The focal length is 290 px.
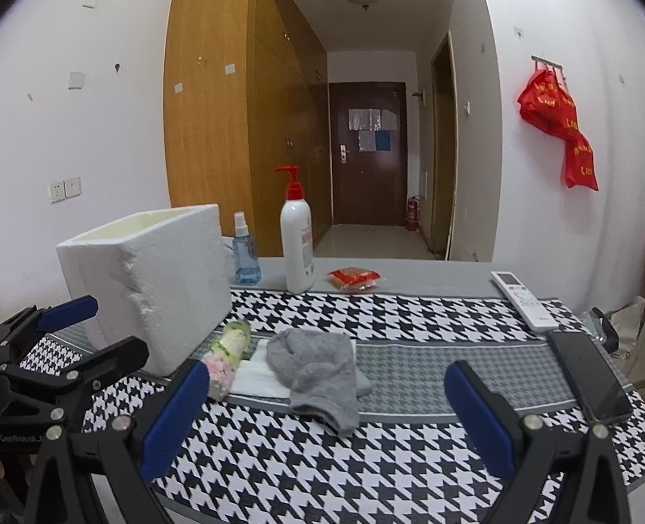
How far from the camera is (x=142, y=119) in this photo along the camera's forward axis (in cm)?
121.9

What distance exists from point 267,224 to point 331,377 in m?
1.56

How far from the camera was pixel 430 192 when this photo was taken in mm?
2853

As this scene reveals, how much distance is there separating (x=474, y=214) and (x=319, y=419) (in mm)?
1640

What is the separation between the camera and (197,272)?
0.32 m

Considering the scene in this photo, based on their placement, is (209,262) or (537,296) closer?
(209,262)

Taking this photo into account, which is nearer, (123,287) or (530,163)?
(123,287)

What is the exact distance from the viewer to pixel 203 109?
134.4 cm

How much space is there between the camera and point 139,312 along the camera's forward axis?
0.23m

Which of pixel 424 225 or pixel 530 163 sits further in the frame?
pixel 424 225

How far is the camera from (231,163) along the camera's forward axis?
1436 millimetres

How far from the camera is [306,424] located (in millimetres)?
217

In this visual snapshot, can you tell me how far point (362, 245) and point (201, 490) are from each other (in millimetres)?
3025

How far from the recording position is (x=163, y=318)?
263mm

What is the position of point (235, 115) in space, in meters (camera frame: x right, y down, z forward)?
(-0.468, -0.794, 1.335)

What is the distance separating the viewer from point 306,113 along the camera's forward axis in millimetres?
2468

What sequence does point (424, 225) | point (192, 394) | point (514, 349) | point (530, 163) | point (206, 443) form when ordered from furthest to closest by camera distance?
point (424, 225) → point (530, 163) → point (514, 349) → point (206, 443) → point (192, 394)

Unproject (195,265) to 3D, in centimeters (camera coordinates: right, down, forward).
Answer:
(-15.3, 0.3, 31.9)

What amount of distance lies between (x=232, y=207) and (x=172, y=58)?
1098mm

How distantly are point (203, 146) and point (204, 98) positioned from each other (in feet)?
0.95

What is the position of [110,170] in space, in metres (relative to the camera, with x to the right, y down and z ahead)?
(-1.059, -0.479, 1.076)

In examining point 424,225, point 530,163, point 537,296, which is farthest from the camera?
point 424,225

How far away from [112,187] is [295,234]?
127.7 centimetres
